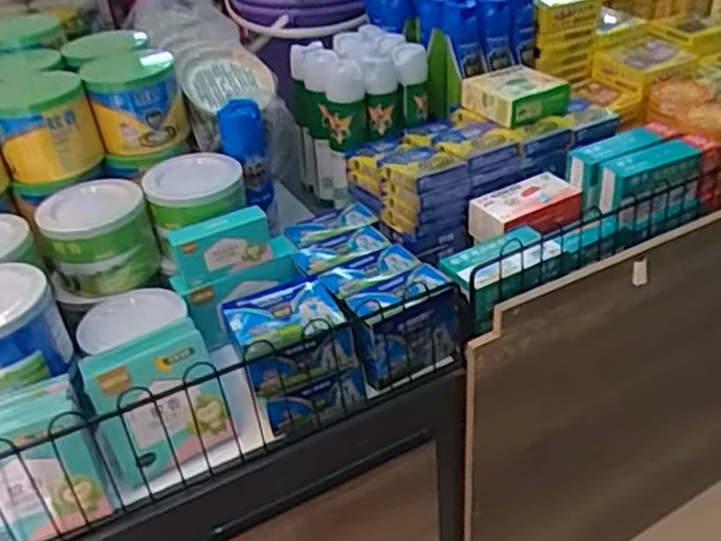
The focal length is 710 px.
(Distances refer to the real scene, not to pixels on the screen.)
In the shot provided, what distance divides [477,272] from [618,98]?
0.665 meters

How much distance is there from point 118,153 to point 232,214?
213 mm

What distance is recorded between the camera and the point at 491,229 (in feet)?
3.582

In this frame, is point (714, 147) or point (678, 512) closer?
point (714, 147)

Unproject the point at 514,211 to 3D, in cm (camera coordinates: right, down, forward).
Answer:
(23.9, -9.2, 109.0)

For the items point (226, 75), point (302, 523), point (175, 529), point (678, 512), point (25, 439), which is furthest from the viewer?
point (678, 512)

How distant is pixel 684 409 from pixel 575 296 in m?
0.525

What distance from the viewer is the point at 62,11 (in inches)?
49.76

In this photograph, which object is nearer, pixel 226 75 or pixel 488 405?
pixel 488 405

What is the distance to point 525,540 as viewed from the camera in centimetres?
129.3

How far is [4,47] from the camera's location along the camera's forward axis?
110.5 centimetres

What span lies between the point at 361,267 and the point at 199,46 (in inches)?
18.75

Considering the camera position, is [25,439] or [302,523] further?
[302,523]

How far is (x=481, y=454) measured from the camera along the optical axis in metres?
1.065

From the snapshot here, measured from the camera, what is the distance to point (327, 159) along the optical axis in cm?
128.5

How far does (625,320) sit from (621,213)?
0.556 feet

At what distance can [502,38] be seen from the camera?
136.9 cm

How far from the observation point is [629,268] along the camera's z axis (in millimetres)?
1027

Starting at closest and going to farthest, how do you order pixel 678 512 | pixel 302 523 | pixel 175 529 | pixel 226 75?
pixel 175 529 → pixel 302 523 → pixel 226 75 → pixel 678 512

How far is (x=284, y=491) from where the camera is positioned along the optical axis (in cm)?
91.0

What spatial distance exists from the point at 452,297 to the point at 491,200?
0.246 meters

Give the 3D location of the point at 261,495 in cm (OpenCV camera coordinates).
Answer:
(-12.3, 28.1, 89.1)

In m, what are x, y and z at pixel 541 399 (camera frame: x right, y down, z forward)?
(0.274, 0.196, 1.065)
